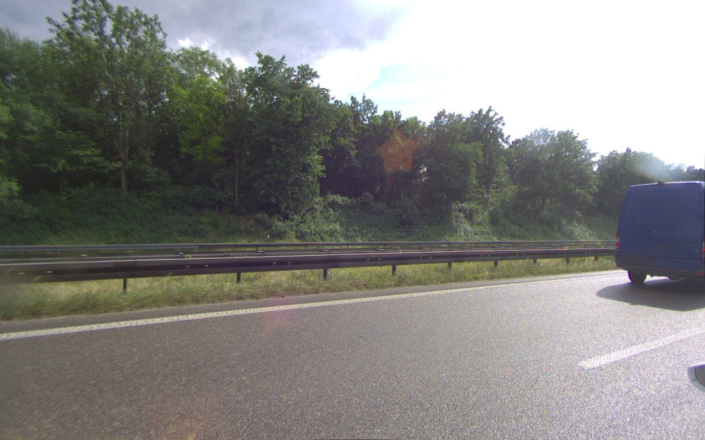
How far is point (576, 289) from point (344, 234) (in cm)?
2899

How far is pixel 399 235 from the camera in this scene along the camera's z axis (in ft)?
130

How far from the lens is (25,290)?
6.56 metres

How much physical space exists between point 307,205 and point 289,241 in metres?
8.65

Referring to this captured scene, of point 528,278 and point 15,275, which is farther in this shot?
point 528,278

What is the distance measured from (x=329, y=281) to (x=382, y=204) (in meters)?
35.5

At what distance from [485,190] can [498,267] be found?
181 ft

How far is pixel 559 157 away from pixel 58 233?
61951 mm

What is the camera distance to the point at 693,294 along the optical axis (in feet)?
26.4

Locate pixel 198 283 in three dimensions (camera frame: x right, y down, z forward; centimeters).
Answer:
(-306, 114, 705)

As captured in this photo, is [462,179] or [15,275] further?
[462,179]

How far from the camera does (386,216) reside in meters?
41.7

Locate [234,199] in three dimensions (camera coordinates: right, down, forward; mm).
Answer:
(-11546, -2157, 34494)

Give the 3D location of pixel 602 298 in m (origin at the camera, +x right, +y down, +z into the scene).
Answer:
(5.02, 1.47, 7.33)

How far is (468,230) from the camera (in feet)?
144

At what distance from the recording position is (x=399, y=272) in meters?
8.91

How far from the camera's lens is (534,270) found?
11.3 meters

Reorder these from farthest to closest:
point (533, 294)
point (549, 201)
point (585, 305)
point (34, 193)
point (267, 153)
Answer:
point (549, 201) > point (267, 153) > point (34, 193) > point (533, 294) > point (585, 305)

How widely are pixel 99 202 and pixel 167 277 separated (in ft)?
87.1

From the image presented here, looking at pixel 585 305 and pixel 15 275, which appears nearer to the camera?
pixel 15 275

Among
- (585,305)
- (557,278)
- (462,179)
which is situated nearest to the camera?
(585,305)

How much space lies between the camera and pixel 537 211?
2371 inches

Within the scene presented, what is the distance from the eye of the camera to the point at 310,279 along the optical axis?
314 inches
